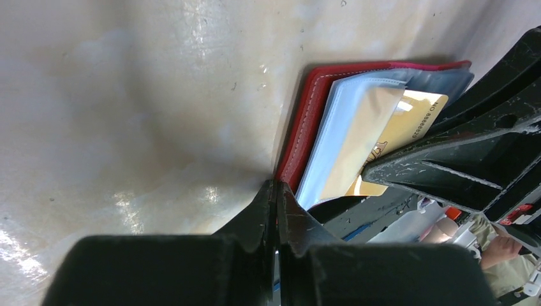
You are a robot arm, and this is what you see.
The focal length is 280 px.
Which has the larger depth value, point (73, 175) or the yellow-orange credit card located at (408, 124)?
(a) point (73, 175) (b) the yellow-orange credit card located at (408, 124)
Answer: b
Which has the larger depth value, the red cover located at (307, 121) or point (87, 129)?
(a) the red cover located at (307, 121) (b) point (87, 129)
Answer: a
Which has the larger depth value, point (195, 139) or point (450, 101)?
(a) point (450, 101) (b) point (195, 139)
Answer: a
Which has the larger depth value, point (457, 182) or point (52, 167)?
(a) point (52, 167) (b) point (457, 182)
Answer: b
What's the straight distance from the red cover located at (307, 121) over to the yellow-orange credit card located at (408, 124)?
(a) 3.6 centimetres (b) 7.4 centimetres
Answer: b
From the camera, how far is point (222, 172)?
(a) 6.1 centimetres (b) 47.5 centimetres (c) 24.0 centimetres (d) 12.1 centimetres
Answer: d
